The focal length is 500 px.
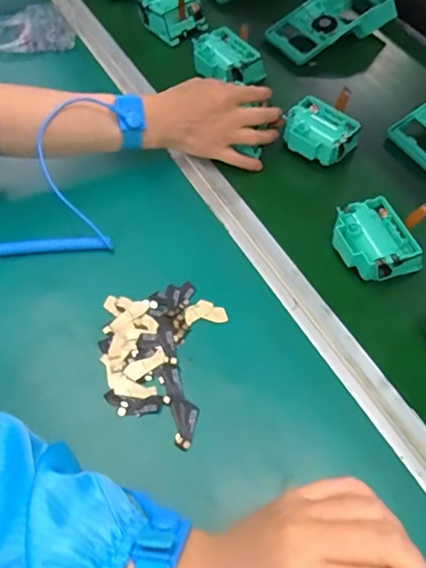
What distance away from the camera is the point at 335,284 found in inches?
19.07

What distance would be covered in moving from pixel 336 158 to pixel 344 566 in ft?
1.423

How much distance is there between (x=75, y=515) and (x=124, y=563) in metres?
0.038

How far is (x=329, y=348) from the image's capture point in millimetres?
438

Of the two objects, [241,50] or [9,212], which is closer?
[9,212]

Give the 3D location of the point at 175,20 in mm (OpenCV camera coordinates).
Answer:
(-52, -364, 690)

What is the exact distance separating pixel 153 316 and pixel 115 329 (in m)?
0.035

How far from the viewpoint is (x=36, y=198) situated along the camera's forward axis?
539 mm

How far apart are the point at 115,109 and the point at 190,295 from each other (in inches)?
7.68

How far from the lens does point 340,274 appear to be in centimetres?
48.6

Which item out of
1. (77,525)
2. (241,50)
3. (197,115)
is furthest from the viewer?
(241,50)

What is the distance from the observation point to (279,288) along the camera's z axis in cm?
47.2

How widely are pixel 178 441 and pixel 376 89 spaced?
61.8 centimetres

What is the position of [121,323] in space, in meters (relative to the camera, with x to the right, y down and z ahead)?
(-0.080, 0.035, 0.444)

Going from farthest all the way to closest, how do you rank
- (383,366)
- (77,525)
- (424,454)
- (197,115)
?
(197,115) → (383,366) → (424,454) → (77,525)

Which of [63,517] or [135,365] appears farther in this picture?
[135,365]

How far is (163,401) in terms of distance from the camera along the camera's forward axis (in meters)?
0.411

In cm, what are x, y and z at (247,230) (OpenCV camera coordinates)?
(3.5, -5.5, 51.0)

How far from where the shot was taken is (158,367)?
423mm

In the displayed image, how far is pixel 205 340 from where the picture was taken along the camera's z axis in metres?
0.440

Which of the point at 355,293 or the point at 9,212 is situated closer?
the point at 355,293

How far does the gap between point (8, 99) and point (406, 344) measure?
423 millimetres

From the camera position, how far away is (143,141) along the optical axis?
0.516 m
